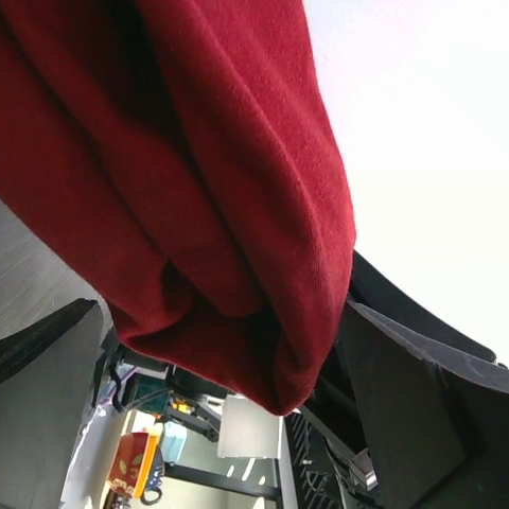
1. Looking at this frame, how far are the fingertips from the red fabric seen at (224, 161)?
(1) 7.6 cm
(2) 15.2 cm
(1) 7.6 cm
